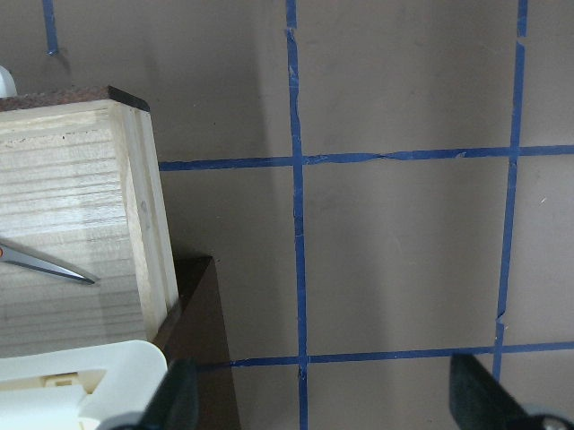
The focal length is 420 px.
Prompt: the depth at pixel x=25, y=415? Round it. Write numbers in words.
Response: twenty-two centimetres

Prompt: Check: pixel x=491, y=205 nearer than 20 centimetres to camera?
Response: no

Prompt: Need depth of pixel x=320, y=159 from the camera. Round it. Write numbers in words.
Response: forty-five centimetres

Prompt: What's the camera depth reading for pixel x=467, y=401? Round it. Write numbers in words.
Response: thirteen centimetres

